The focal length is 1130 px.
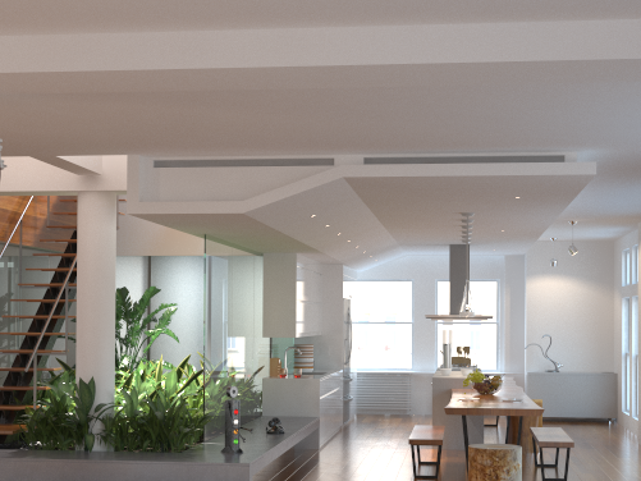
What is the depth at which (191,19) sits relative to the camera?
5037 millimetres

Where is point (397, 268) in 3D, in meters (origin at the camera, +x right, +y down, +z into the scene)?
(1.23, 0.44, 18.11)

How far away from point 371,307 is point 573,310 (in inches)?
126

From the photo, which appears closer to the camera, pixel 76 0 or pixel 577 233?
pixel 76 0

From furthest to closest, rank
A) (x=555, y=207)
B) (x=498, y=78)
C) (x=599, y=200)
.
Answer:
(x=599, y=200), (x=555, y=207), (x=498, y=78)

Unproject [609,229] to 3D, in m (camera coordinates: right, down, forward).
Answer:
(3.82, -0.14, 15.01)

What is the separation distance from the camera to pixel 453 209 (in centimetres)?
1057

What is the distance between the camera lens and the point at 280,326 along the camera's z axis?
13134 mm

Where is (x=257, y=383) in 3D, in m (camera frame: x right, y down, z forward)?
(-0.72, 1.63, 12.89)

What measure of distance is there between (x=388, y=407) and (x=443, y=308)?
180 cm

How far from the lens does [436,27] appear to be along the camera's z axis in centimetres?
509

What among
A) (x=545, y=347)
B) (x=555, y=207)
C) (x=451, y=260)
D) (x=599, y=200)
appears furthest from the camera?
(x=545, y=347)

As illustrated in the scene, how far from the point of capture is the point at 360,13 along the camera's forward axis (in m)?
4.92

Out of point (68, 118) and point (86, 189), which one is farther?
point (86, 189)

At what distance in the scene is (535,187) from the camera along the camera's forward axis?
884cm

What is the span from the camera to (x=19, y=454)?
30.2 ft

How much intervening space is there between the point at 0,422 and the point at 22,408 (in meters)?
0.36

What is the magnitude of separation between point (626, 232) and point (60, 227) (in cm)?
758

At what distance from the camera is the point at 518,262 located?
17789 mm

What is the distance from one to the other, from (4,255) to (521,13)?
820cm

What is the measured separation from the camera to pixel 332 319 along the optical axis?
15578 millimetres

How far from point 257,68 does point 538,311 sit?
12.7 m

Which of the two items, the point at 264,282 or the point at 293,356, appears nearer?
the point at 264,282
